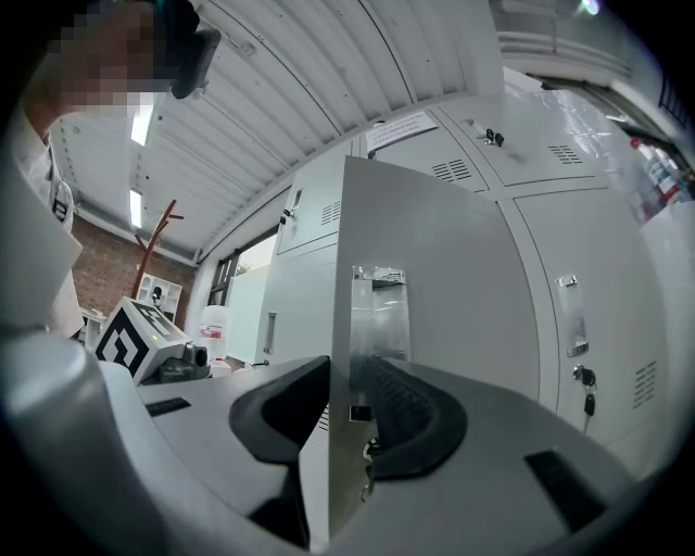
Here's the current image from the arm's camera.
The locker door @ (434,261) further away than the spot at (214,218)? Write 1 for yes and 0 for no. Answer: 0
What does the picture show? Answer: A fisheye view from a gripper reaching toward a pale grey metal locker door, in a room with a white ridged ceiling and a brick wall.
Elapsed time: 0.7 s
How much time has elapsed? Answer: 0.7 seconds have elapsed.
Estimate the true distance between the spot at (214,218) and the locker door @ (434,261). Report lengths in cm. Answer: My estimate is 343.2 cm.
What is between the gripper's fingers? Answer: The edge of a locker door and its handle are between the gripper's fingers.
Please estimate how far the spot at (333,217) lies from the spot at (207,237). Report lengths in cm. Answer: approx 386.5 cm
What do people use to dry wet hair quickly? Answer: A hair dryer
